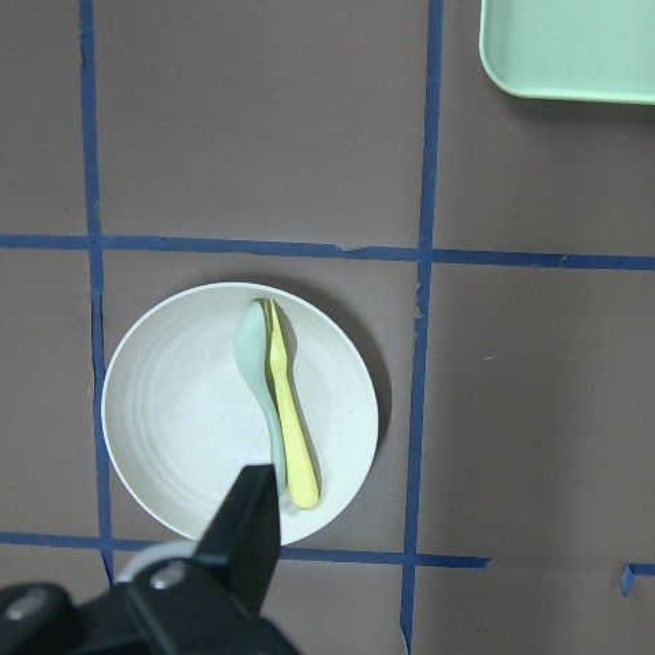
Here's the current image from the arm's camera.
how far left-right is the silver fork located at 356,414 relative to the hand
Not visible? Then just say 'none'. none
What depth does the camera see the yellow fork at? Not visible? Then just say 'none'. Roughly 47.2cm
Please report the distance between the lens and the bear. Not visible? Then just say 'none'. none
